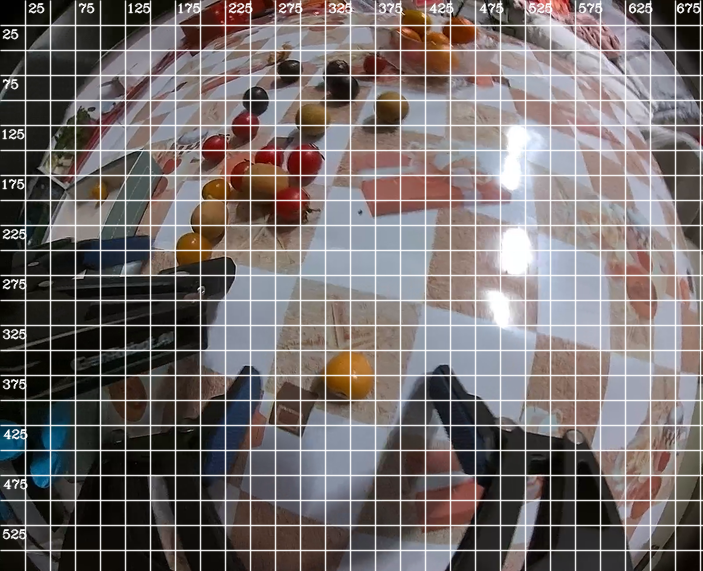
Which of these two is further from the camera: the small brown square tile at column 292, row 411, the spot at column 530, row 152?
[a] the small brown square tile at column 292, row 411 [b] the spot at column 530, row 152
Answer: [b] the spot at column 530, row 152
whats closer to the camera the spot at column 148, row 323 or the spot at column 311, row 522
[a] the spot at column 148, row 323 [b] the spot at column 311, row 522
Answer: [a] the spot at column 148, row 323
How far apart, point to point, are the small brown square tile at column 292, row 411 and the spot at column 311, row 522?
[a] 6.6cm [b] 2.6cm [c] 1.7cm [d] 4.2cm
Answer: [a] 6.6cm
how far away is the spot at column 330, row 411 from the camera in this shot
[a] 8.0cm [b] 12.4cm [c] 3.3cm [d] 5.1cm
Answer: [b] 12.4cm
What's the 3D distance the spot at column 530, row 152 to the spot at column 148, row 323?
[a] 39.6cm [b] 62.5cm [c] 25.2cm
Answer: [c] 25.2cm
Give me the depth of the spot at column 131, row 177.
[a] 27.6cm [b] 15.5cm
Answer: [b] 15.5cm
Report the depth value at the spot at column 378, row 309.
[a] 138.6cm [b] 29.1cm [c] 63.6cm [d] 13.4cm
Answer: [d] 13.4cm
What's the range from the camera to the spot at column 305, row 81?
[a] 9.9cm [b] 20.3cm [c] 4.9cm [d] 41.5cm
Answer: [b] 20.3cm
